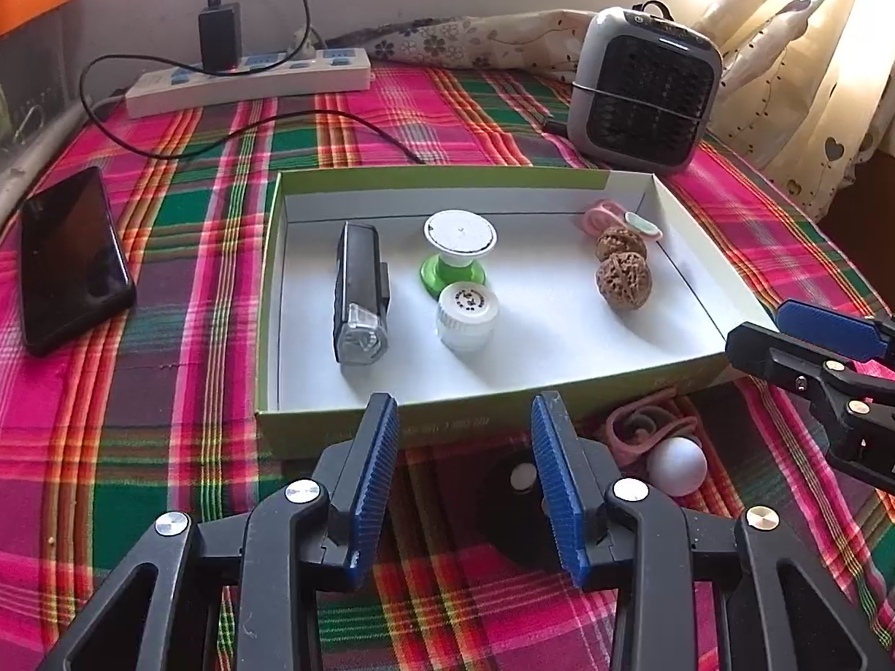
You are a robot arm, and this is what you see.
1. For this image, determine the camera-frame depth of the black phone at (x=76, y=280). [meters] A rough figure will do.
0.18 m
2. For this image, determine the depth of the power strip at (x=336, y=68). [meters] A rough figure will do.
0.38 m
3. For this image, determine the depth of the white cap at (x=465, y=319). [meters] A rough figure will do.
0.19 m
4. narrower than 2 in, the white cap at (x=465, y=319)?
Yes
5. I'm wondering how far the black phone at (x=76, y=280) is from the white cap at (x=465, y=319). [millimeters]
215 mm
